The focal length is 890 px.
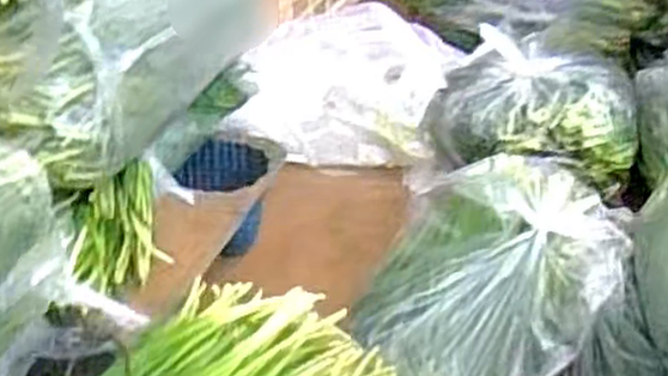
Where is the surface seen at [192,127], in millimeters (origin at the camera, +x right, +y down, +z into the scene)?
(-204, -87, 1276)

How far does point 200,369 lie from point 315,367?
111mm

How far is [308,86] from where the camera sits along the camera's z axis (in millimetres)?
1541

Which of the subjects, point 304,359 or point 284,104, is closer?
point 304,359

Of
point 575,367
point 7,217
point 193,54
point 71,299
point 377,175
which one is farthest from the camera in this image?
point 377,175

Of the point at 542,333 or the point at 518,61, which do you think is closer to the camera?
the point at 542,333

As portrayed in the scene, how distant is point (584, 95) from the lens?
1.352m

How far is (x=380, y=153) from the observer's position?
146.5cm

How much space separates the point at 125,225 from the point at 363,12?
730mm

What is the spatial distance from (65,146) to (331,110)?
703mm

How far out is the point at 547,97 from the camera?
4.396ft

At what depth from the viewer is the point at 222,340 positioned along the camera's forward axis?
2.797ft

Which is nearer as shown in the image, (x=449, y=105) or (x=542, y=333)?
(x=542, y=333)

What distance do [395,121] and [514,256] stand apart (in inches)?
18.22

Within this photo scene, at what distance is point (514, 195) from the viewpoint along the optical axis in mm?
1125

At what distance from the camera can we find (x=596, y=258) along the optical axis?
1.084 m

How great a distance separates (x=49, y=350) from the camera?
2.970 feet

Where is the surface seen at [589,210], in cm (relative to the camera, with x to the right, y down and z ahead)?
(33.9, 2.9, 118.3)

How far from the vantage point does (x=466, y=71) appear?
59.77 inches

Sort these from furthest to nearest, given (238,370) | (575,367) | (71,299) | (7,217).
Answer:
(575,367) > (71,299) > (238,370) > (7,217)

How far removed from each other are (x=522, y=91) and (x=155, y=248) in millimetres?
640

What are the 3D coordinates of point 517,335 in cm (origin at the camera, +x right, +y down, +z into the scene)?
(20.8, 16.8, 100.8)

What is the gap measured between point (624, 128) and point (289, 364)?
0.767 metres
